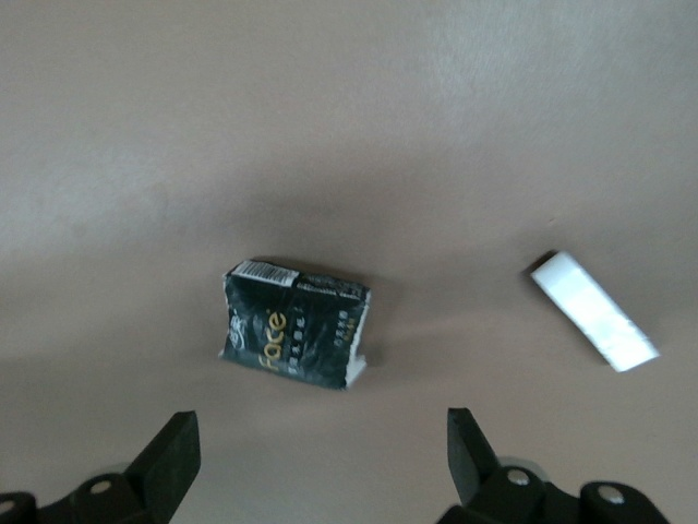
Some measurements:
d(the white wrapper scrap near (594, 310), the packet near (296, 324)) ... 14.3 centimeters.
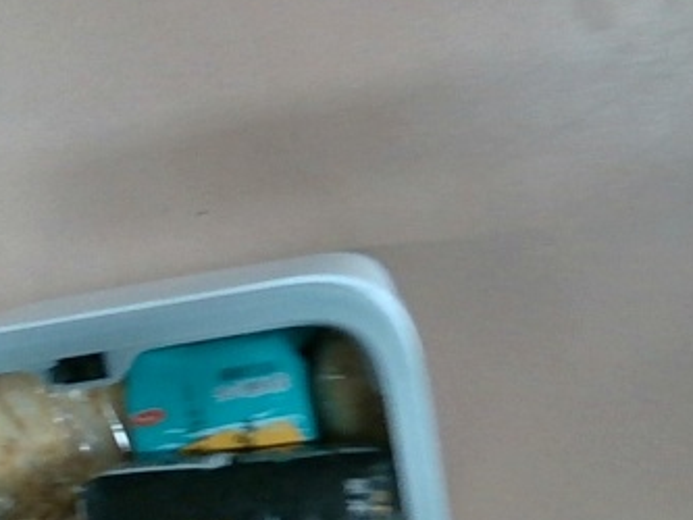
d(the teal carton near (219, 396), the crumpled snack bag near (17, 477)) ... 6.4 centimeters.
